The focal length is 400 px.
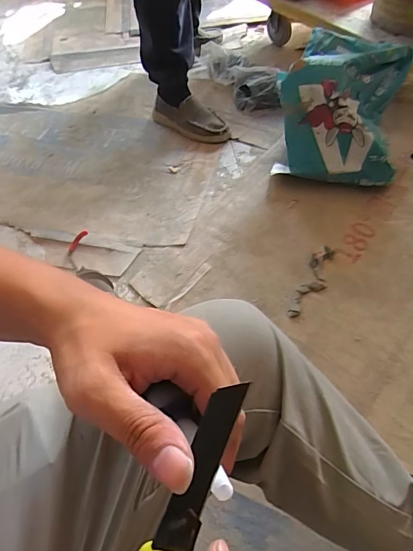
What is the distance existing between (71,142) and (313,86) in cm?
74.2

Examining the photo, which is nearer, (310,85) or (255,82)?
(310,85)

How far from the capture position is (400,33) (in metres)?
1.178

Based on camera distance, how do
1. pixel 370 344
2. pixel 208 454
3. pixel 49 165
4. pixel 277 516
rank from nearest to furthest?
pixel 208 454, pixel 277 516, pixel 370 344, pixel 49 165

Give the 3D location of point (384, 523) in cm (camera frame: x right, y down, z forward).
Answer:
(19.6, 27.2, 44.3)

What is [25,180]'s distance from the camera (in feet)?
3.804

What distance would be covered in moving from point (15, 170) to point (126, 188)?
1.186ft

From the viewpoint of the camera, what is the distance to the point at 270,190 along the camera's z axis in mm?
1059

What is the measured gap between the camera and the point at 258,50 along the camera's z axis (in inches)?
62.19

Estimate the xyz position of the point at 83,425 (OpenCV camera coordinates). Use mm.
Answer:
(-106, 128, 354)

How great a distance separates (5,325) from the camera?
27.3cm

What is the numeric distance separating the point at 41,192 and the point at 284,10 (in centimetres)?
107.9

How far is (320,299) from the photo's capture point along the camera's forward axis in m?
0.851

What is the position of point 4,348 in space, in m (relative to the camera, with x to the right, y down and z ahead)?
(-0.395, 0.141, 0.812)

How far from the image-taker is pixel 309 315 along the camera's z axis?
82.7cm

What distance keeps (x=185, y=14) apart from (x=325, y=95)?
0.481 m

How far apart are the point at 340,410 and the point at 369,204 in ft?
2.232

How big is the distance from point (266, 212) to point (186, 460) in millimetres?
884

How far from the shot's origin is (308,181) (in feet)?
3.427

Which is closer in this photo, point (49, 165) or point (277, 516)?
point (277, 516)

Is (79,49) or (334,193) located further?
(79,49)

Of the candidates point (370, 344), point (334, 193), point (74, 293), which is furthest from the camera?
point (334, 193)

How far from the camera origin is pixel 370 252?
92.3 cm
